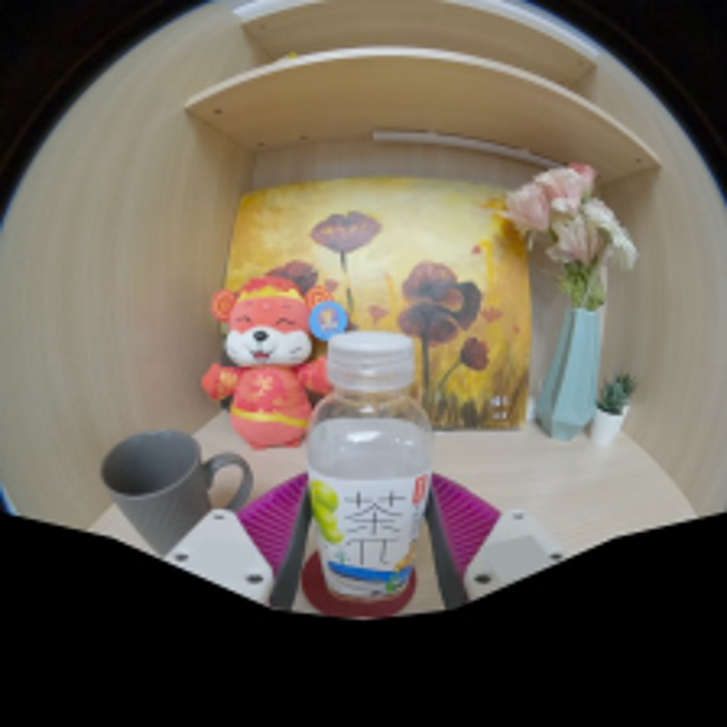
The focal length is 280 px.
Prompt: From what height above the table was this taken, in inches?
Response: 8.2

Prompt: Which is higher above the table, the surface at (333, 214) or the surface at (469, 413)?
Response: surface at (333, 214)

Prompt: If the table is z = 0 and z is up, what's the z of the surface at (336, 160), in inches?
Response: 18.0

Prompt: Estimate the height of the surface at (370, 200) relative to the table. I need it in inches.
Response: 13.9

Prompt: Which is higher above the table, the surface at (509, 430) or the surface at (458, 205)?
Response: surface at (458, 205)

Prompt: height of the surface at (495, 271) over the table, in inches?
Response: 9.6

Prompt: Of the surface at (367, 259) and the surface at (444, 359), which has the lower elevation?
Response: surface at (444, 359)

